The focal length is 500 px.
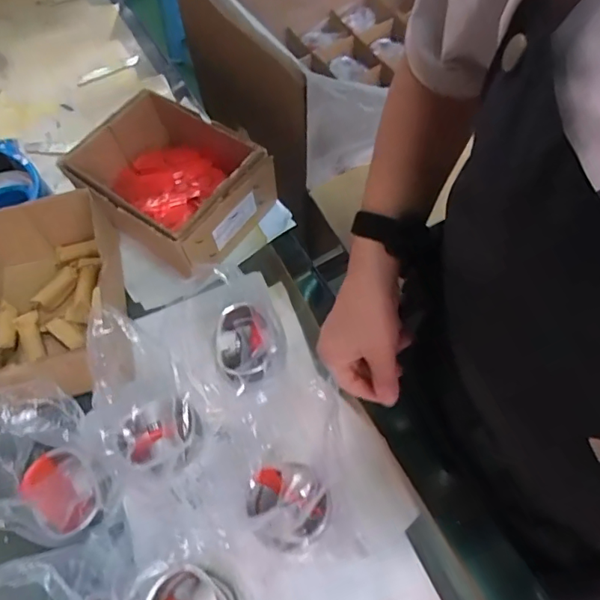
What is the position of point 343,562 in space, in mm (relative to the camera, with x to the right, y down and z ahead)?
(38, 227, 440)

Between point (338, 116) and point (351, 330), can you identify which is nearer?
point (351, 330)

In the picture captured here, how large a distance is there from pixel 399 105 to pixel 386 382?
8.99 inches

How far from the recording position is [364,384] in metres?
0.456

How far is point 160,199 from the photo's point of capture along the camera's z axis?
60.4 centimetres

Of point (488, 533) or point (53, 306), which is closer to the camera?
point (488, 533)

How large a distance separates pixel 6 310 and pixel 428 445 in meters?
0.467

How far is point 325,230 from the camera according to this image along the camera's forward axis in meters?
0.858

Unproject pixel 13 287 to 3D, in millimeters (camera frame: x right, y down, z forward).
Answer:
(-360, -16, 625)

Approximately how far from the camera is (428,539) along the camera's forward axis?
446 millimetres

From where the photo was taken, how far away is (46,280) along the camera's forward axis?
2.096ft

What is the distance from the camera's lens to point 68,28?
0.819m

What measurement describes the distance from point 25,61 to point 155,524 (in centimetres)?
75.7

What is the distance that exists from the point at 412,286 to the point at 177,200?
32.1 cm

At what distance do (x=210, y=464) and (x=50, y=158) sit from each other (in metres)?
0.479

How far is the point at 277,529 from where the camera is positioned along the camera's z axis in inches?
17.92

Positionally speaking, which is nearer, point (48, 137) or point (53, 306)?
point (53, 306)

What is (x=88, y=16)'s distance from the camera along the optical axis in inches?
32.96

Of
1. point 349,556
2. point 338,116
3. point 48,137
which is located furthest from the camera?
point 48,137

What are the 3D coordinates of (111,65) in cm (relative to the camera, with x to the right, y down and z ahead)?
(-30.0, -37.3, 77.8)

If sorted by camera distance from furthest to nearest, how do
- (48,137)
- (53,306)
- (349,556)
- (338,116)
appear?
(48,137), (338,116), (53,306), (349,556)

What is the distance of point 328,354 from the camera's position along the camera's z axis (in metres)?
0.434

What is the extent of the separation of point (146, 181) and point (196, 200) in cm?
6.4
